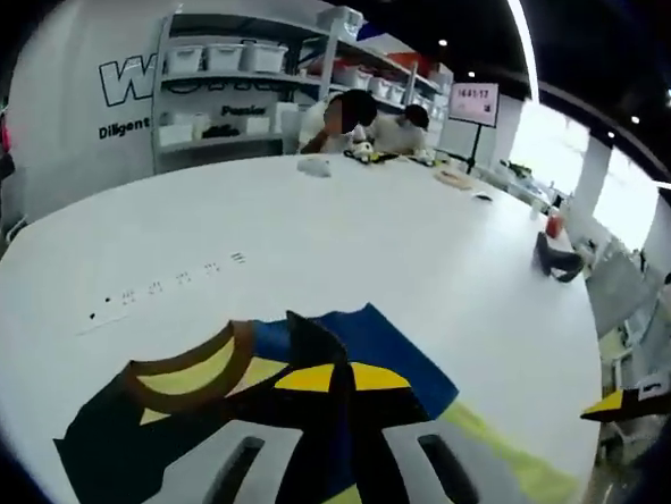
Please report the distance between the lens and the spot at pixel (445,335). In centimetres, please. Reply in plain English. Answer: From where the picture was taken, the spot at pixel (445,335) is about 24.8 centimeters away.
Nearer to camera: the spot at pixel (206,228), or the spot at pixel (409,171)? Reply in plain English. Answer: Of the spot at pixel (206,228) and the spot at pixel (409,171), nearest the camera position is the spot at pixel (206,228).
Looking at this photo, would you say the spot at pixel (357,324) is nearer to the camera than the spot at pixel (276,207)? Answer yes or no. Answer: Yes
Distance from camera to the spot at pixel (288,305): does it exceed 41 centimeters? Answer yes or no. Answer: No
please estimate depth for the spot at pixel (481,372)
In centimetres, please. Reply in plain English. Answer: The z-distance from the camera to the spot at pixel (481,372) is 20.3 centimeters.
